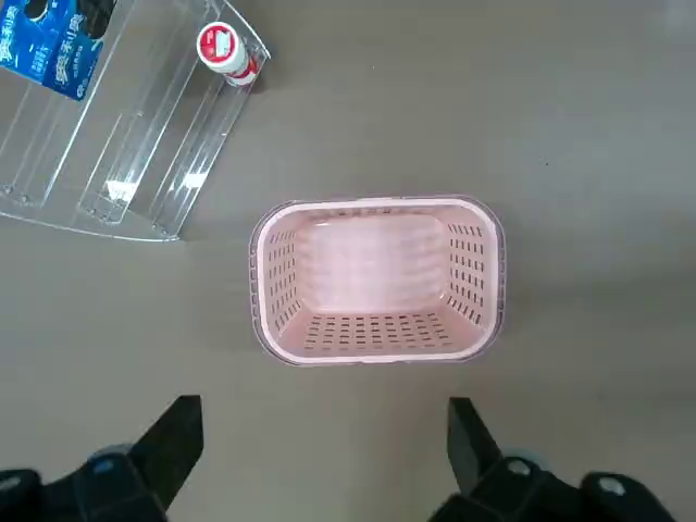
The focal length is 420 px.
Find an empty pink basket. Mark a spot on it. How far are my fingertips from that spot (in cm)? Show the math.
Where the fingertips would meet: at (327, 403), depth ≈ 15.6 cm
Empty pink basket: at (376, 280), depth ≈ 66.8 cm
Ahead = object depth − fingertip depth = 66.8 − 15.6 = 51.2 cm
Right of the fingertips ≈ 5.1 cm
Down from the fingertips ≈ -3.0 cm
Distance = √(ahead² + right² + down²) = √(51.2² + 5.1² + (-3.0)²) = 51.5 cm
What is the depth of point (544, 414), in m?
0.703
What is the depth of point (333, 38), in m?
0.624
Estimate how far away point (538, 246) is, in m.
0.665
